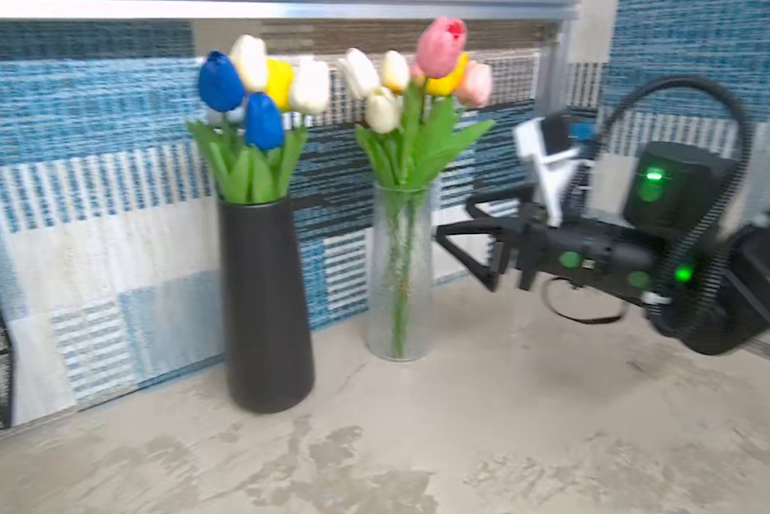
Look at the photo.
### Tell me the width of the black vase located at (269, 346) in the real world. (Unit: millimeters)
82 millimeters

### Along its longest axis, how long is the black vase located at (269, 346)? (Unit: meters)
0.209 meters

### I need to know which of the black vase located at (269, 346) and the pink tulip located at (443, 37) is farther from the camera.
The black vase

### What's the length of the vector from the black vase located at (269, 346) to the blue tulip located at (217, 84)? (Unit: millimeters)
234 millimeters

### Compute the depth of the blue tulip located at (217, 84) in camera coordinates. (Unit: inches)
14.4 inches

